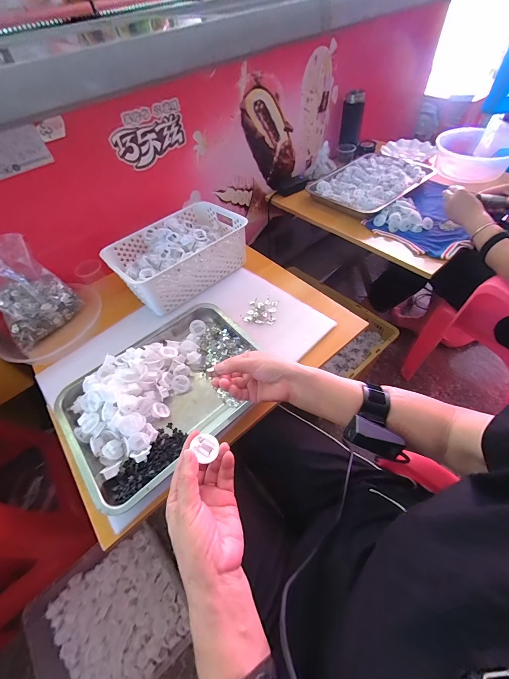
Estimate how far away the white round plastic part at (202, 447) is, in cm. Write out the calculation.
Endpoints: (204, 433), (204, 464)
Physical size ≈ 3.8 cm
Size in the image = 464 - 433 = 31 px
Focal length ≈ 280 px
Distance from the camera = focal length * physical size / size in the image = 280 * 3.8 / 31 = 34.3 cm
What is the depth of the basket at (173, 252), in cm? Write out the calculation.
Endpoints: (127, 286), (241, 215)
Physical size ≈ 35.0 cm
Size in the image = sqrt((241 - 127)^2 + (286 - 215)^2) = 134 px
Distance from the camera = focal length * physical size / size in the image = 280 * 35.0 / 134 = 73.1 cm
